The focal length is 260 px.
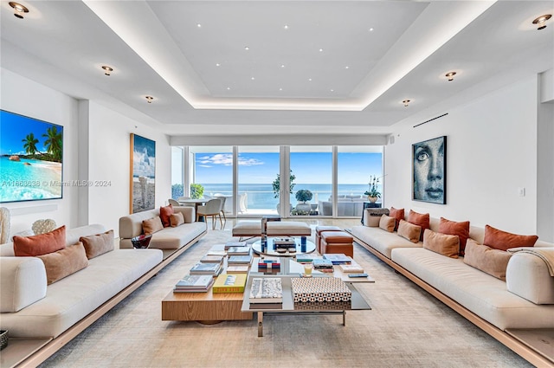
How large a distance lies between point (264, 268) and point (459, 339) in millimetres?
1823

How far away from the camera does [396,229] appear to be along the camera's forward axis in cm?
464

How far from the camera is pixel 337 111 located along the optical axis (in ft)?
18.3

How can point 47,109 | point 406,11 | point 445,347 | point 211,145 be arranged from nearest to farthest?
1. point 445,347
2. point 406,11
3. point 47,109
4. point 211,145

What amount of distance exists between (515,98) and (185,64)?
500cm

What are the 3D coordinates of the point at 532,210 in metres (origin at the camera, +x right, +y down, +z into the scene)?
(3.68, 0.39, 3.69)

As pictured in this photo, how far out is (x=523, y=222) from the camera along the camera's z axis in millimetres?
3850

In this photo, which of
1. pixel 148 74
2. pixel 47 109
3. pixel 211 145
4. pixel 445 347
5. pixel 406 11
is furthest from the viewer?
pixel 211 145

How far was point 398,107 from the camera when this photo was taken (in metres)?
5.09

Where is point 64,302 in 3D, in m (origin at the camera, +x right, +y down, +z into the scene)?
(-1.56, 0.87, 1.88)

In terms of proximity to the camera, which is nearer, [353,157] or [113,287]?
[113,287]

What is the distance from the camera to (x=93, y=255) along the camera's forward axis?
2949 millimetres

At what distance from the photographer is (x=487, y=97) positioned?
4504 mm

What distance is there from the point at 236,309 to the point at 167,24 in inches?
115

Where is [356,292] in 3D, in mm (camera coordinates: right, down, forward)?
(724, 989, 2348)

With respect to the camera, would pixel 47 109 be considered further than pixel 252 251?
Yes

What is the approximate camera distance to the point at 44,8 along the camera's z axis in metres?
2.18

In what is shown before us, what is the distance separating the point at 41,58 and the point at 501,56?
5.45 metres

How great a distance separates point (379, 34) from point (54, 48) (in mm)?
3587

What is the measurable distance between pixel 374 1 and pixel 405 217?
3.54 metres

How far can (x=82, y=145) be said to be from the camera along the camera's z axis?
4.92 meters

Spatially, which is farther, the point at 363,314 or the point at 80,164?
the point at 80,164

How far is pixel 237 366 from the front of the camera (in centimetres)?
182
